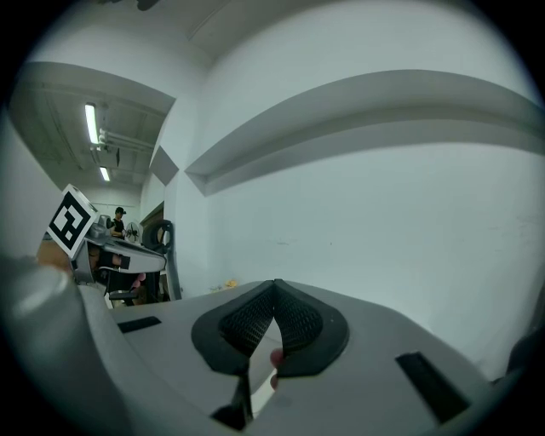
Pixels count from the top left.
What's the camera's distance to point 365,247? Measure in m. 0.327
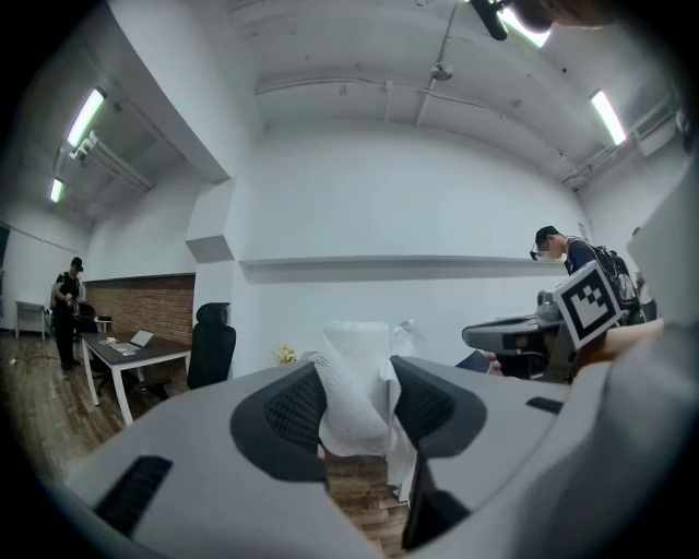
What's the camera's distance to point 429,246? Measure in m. 1.100
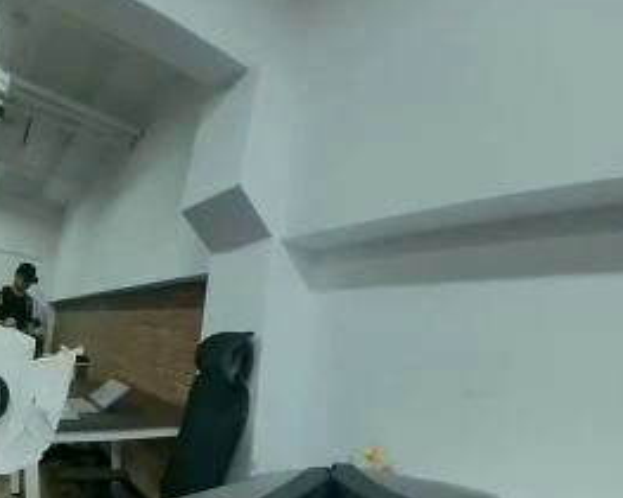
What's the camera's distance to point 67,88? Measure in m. 2.810
